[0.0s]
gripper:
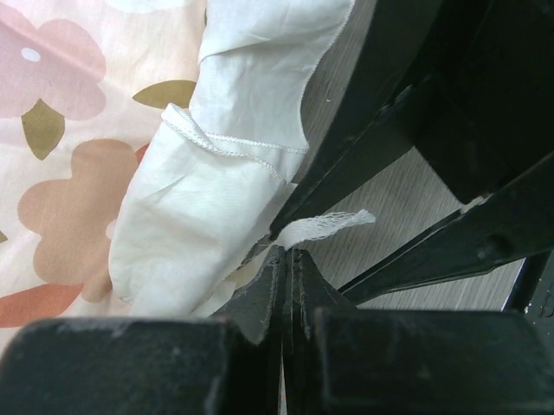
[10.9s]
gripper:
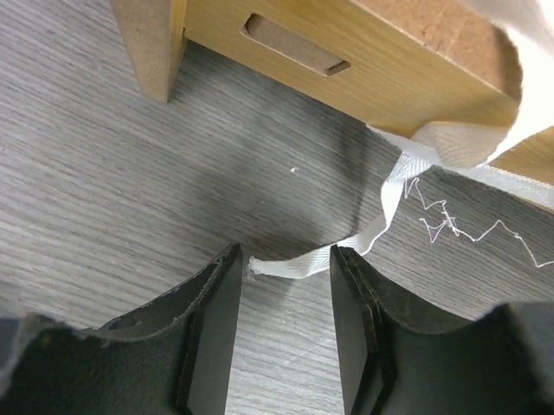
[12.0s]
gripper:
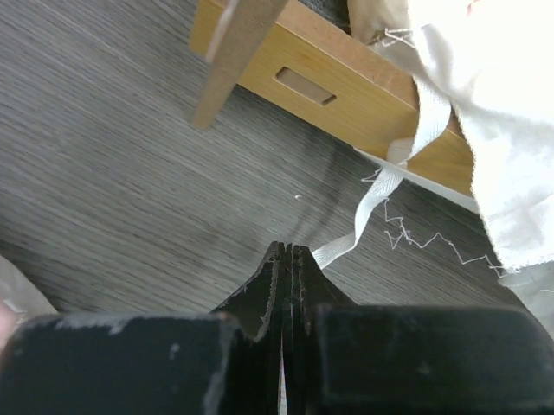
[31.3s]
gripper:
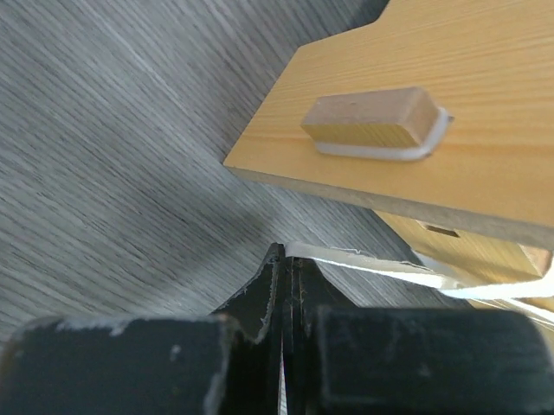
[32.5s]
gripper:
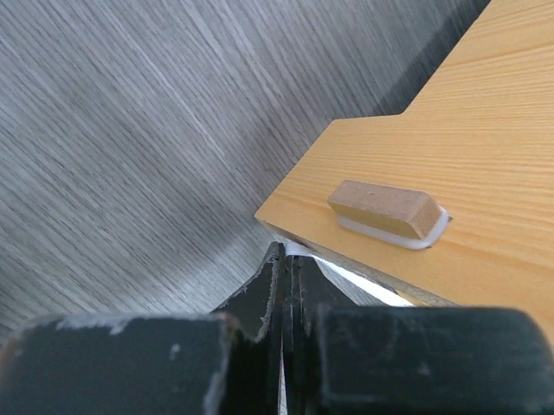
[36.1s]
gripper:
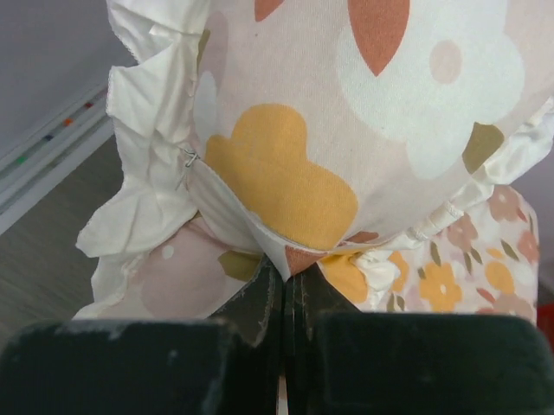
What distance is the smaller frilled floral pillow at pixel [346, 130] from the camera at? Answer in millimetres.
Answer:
Approximately 99 millimeters
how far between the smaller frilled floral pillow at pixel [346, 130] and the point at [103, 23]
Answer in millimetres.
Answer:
Approximately 457 millimeters
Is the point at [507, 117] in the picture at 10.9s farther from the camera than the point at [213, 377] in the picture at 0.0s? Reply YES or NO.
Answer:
YES
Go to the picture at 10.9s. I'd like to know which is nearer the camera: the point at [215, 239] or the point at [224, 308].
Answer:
The point at [224, 308]
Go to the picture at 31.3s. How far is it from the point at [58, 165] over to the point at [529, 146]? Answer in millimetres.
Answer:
Approximately 128 millimeters
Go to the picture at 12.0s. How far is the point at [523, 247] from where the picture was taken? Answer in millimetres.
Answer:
Approximately 114 millimeters
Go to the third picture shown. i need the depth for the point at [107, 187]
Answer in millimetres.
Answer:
Approximately 178 millimeters
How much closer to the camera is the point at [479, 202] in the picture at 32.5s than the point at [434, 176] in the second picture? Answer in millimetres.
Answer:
88 millimeters
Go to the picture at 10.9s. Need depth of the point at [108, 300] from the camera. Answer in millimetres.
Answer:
Approximately 142 millimeters
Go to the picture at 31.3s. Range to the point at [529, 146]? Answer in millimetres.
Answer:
Approximately 59 millimeters
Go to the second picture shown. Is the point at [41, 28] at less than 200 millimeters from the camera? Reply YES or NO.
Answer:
YES
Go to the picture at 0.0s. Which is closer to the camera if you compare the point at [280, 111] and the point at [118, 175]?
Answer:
The point at [118, 175]
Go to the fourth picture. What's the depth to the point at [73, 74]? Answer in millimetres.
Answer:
Approximately 121 millimeters
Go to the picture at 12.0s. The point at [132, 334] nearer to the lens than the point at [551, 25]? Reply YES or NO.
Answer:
YES
